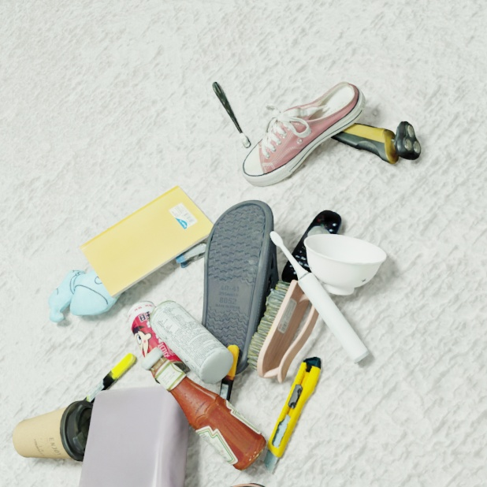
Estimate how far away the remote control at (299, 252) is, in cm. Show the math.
Edges: (336, 212), (283, 281)
True span across the view ≈ 13.3 cm
Apparent span = sqrt((336 - 283)^2 + (281 - 212)^2) = 87 px
Focal length ≈ 720 px
Depth = focal length * true span / apparent span = 720 * 13.3 / 87 = 110.1 cm
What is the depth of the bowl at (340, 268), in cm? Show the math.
Edges: (306, 256), (387, 256)
True span across the view ≈ 11.6 cm
Apparent span = 387 - 306 = 81 px
Depth = focal length * true span / apparent span = 720 * 11.6 / 81 = 103.1 cm
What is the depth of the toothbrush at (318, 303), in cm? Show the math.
Edges: (272, 231), (363, 360)
True span across the view ≈ 22.2 cm
Apparent span = sqrt((363 - 272)^2 + (360 - 231)^2) = 158 px
Depth = focal length * true span / apparent span = 720 * 22.2 / 158 = 101.2 cm
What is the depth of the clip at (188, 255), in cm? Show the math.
Edges: (176, 263), (206, 244)
True span across the view ≈ 5.9 cm
Apparent span = sqrt((206 - 176)^2 + (263 - 244)^2) = 36 px
Depth = focal length * true span / apparent span = 720 * 5.9 / 36 = 118.0 cm
